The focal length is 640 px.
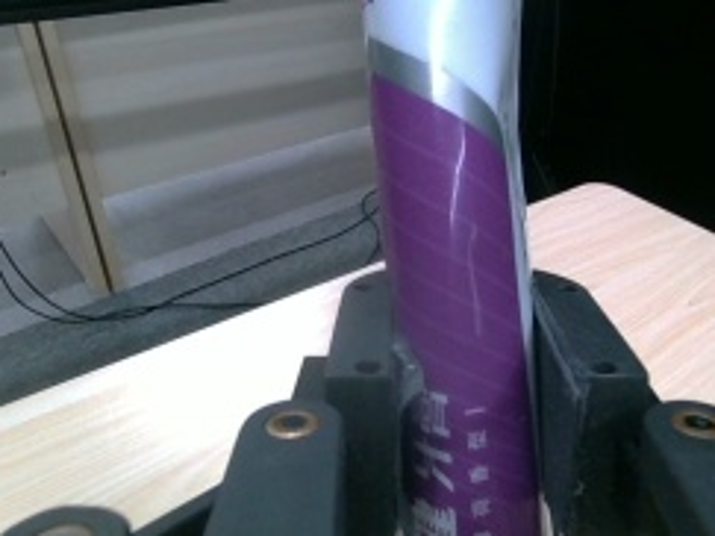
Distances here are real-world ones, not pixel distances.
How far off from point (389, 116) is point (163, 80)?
1405mm

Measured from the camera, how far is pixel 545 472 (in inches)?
3.40

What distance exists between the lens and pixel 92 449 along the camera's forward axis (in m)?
0.344

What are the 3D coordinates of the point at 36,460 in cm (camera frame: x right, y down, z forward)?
(-16.6, 10.0, 33.9)

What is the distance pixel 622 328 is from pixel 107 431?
32.6 cm

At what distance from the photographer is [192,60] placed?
1.391 m

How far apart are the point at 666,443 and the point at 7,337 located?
160.9cm

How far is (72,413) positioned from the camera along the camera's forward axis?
36.5cm

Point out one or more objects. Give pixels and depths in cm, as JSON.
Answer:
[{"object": "tube", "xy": [454, 266], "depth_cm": 8.4}]

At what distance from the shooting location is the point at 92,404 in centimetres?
37.1

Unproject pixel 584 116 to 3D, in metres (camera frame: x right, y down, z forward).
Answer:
(0.494, -0.330, 1.367)

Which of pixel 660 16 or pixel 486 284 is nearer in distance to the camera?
pixel 486 284

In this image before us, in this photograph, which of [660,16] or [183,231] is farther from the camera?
[183,231]

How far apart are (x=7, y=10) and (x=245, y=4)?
2.092ft

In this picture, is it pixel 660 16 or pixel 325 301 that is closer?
pixel 325 301

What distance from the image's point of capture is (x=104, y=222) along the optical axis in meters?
1.464

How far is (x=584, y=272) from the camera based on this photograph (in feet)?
1.562

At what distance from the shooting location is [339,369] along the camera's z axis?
0.079m
